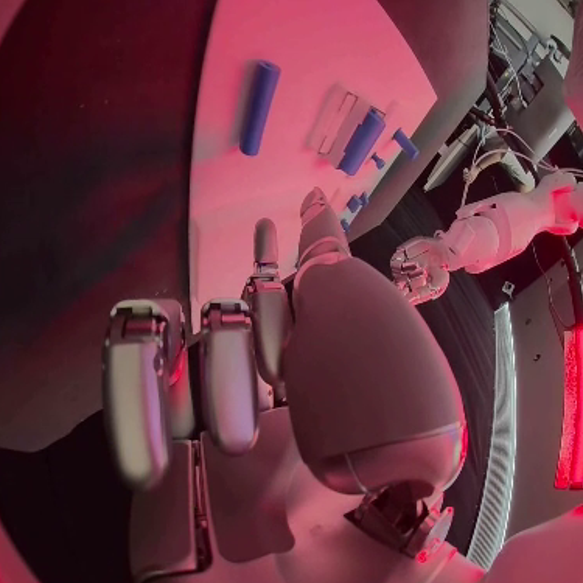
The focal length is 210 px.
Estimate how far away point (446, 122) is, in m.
0.422
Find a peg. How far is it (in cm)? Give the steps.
Position in the image: (258, 108)
Opposite edges: (248, 154), (269, 61)
Size in the image = sqrt((269 - 248)^2 + (154 - 61)^2) = 95 px
True size: about 4.9 cm
Distance = focal length * true size / size in the image = 210 * 4.9 / 95 = 10.8 cm
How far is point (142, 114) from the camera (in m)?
0.074
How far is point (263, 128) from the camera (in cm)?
11.8
